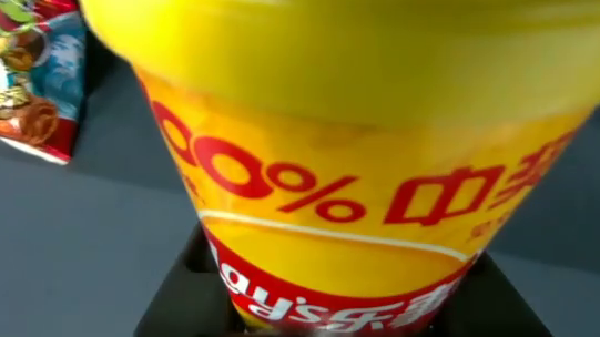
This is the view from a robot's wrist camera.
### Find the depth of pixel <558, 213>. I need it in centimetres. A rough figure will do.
~26 cm

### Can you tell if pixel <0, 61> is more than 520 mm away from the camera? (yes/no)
no

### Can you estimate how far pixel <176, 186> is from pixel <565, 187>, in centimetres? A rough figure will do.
~30 cm

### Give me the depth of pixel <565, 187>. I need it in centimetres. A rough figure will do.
~28 cm

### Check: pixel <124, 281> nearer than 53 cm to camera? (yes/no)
yes

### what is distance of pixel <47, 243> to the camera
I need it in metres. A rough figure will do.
~0.26 m

